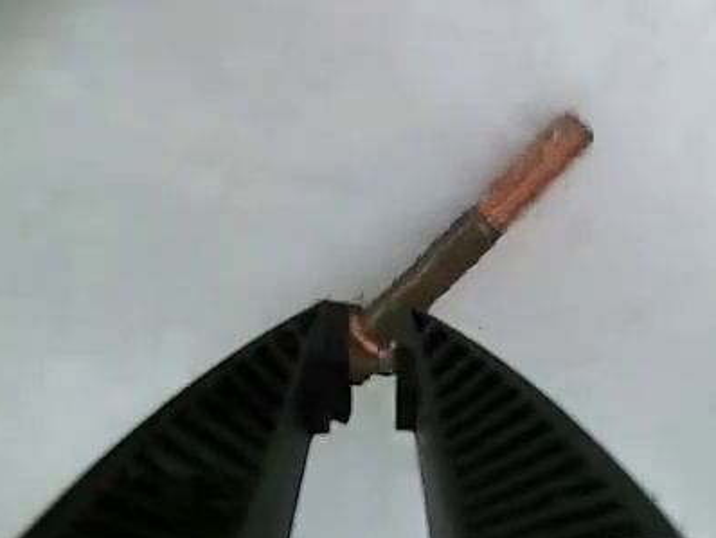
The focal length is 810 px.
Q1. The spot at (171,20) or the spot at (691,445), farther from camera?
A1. the spot at (691,445)

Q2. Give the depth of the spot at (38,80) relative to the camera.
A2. approximately 168 millimetres

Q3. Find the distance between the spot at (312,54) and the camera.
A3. approximately 164 millimetres

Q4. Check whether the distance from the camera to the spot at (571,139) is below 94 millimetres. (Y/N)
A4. N

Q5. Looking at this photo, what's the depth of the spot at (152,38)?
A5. approximately 163 millimetres

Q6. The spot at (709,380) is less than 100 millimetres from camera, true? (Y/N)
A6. N

